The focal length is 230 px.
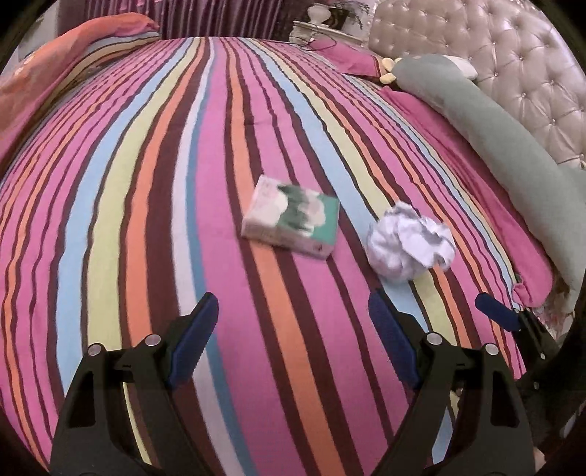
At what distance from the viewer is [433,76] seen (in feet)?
1.314

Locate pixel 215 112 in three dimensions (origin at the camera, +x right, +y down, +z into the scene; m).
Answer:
(-0.106, -0.172, 0.262)

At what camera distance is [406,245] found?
0.463 feet

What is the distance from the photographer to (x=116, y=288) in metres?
0.122

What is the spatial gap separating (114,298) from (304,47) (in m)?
1.253

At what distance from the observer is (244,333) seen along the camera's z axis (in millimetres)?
134

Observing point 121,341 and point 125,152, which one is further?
point 125,152

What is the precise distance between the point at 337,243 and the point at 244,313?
0.097 metres

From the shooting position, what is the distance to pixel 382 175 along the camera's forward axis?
0.901 feet

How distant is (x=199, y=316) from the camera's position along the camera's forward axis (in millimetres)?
88

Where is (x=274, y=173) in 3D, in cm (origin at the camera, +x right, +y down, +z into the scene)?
(-1.9, -6.5, 21.9)

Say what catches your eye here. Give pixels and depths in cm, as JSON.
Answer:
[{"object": "striped bedspread", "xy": [147, 183], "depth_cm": 17.5}, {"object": "crumpled white paper ball", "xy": [412, 242], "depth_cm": 14.1}]

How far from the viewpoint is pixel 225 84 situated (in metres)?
0.330

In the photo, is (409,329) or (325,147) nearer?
(409,329)

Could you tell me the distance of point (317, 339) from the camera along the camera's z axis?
143 mm

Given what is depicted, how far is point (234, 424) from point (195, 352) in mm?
70

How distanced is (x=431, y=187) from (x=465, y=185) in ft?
0.540

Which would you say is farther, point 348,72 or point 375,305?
point 348,72
